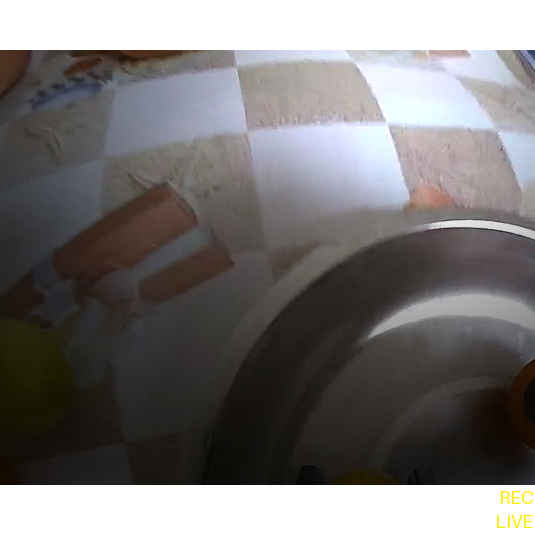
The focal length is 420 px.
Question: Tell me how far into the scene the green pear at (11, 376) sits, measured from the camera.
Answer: 11.3 cm

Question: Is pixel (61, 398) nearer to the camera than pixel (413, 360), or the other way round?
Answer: pixel (61, 398)

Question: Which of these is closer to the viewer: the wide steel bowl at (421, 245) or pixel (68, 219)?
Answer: the wide steel bowl at (421, 245)

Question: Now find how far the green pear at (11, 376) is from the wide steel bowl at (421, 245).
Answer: 14.7 cm

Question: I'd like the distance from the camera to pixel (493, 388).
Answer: 14.7 cm

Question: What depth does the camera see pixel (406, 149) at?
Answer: 18.8 cm

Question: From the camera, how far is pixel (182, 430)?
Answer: 13.8 cm

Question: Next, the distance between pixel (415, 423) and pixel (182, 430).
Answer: 8.7 cm

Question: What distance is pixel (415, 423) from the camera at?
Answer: 14.0 cm

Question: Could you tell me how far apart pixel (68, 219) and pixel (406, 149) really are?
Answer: 15.6 cm

